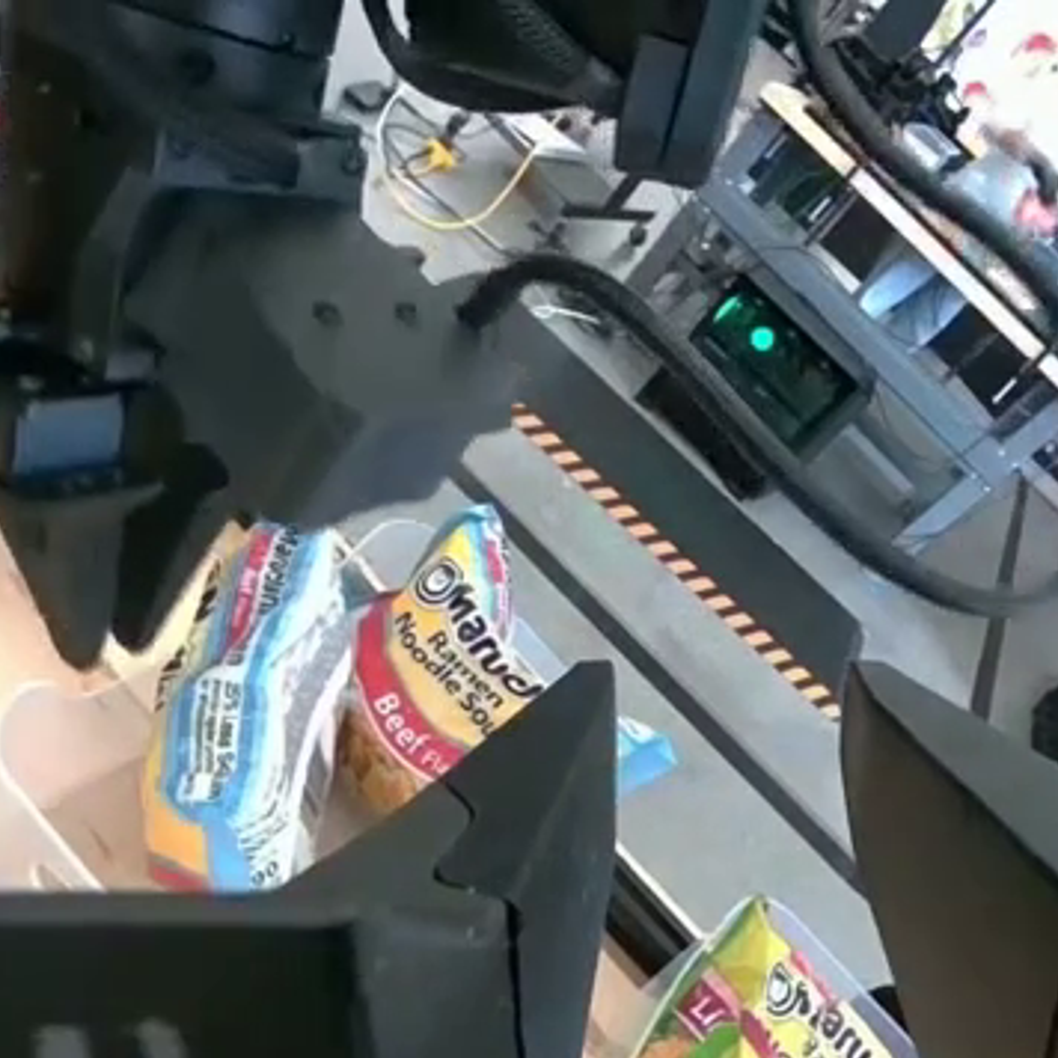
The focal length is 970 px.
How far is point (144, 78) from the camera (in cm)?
16.5
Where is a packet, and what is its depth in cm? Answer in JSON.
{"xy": [257, 673], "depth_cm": 30.1}
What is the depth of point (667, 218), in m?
3.13
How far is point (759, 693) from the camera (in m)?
2.10
